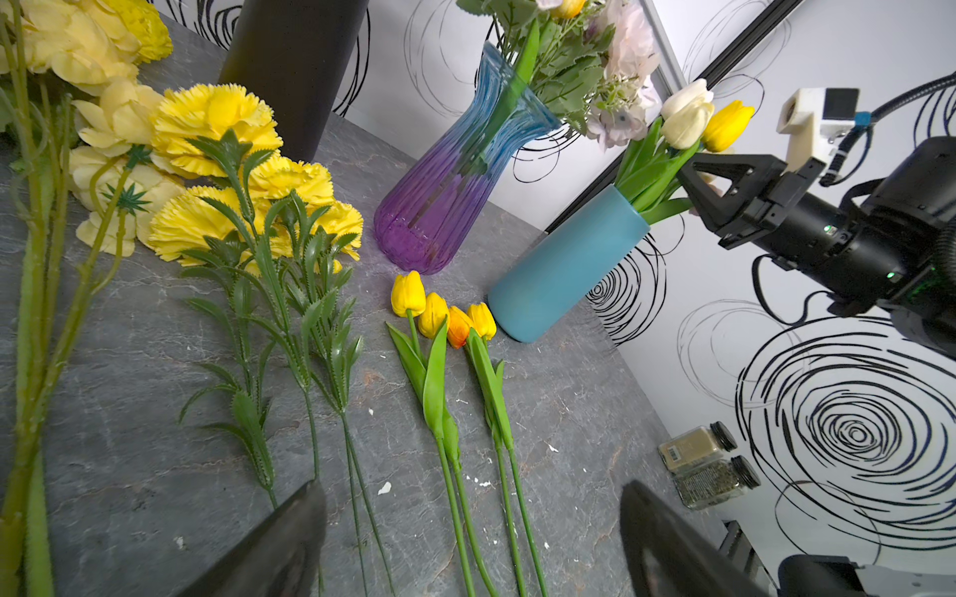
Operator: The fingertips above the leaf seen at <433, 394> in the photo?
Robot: No.
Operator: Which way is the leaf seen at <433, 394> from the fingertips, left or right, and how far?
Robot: Left 4 cm.
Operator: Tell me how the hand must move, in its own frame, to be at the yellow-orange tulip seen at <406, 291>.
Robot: Left 7 cm, down 5 cm, forward 24 cm.
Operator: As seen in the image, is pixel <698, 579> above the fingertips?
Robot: No.
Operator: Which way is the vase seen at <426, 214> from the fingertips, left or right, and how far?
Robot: Left 5 cm.
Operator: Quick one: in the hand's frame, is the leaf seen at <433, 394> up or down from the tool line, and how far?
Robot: Down 11 cm.
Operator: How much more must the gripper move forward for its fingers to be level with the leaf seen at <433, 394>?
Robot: 17 cm.
